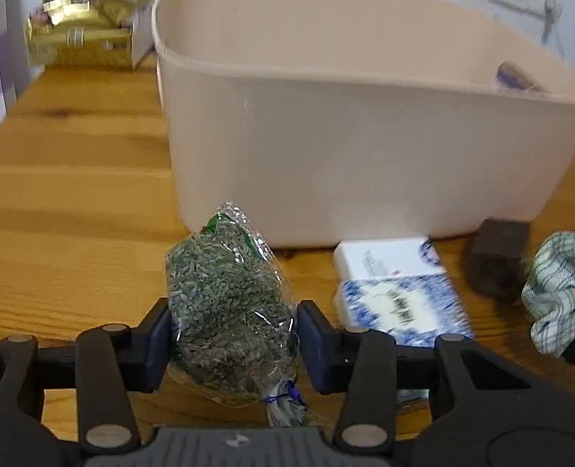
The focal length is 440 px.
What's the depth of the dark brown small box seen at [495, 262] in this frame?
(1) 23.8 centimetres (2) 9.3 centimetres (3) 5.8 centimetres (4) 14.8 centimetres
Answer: (1)
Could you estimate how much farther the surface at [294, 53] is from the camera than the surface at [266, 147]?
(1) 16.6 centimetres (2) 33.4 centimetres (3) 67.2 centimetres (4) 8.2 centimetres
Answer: (1)
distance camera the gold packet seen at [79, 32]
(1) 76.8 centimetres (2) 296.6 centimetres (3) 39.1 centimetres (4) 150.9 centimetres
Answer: (3)
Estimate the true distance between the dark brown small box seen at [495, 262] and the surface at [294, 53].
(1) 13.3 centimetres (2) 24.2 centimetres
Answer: (2)
